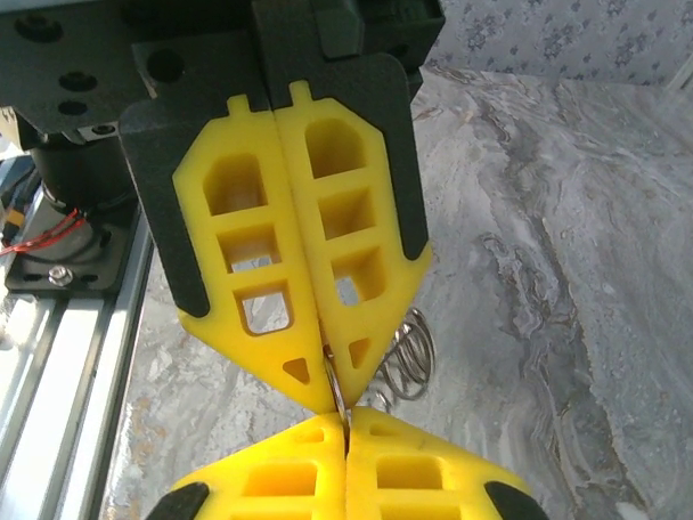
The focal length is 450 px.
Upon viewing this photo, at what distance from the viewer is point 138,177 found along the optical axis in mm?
75

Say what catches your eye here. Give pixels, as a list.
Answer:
- keyring (413, 352)

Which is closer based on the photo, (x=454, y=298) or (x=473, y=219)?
(x=454, y=298)

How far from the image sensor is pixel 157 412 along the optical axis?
253 millimetres

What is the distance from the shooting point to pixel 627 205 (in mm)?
448

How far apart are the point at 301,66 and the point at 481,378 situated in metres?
0.27

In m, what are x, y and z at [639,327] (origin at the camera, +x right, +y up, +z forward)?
(0.229, -0.053, 0.347)

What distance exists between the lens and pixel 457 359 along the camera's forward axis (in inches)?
12.03

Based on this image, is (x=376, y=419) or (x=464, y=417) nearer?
(x=376, y=419)

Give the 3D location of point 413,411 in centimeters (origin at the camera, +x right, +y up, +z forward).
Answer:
(4.2, -9.4, 27.7)

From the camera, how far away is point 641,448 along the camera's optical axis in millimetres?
283

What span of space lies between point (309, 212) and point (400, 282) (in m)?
0.02

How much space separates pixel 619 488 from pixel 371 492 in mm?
279

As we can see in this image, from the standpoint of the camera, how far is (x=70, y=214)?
32.1 centimetres

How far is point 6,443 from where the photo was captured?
0.23m

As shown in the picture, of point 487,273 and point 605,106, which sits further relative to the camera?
point 605,106

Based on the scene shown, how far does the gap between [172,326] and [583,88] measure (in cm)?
60.6

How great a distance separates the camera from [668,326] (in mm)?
352
